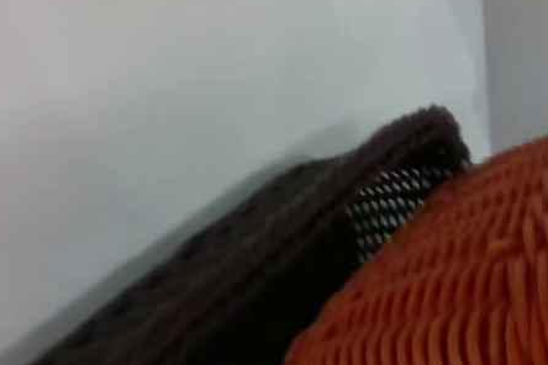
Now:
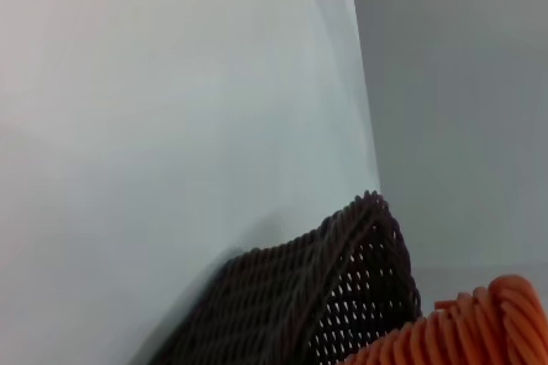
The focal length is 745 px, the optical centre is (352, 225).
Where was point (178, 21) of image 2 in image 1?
out of view
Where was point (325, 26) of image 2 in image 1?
out of view
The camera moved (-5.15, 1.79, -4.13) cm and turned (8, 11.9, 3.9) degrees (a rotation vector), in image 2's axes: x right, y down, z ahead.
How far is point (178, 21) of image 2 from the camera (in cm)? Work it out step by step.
In image 1: out of view, so can't triangulate
Depth ≈ 40.8 cm
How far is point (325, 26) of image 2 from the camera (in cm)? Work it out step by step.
In image 1: out of view, so can't triangulate
Depth ≈ 60.8 cm
